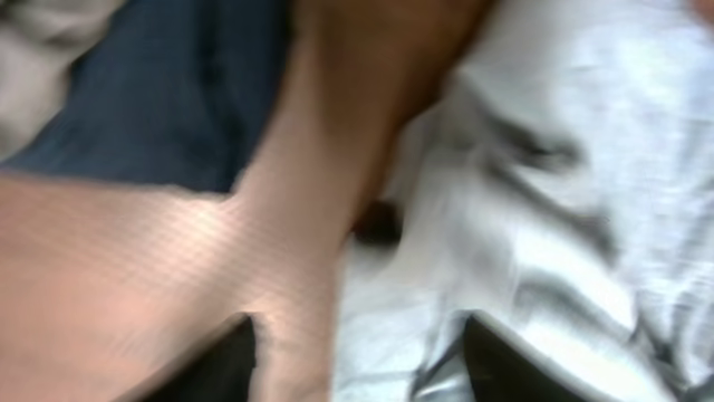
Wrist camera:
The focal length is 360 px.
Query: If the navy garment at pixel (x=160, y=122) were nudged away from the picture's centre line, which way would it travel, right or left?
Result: left
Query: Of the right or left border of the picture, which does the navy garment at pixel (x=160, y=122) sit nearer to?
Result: left
